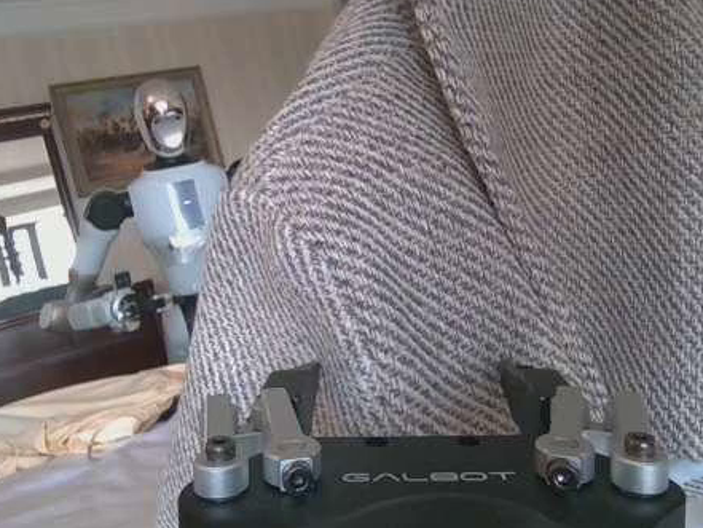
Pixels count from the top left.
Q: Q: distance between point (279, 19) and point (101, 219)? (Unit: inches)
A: Just about 99.8 in.
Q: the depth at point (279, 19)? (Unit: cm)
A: Roughly 388.2 cm.
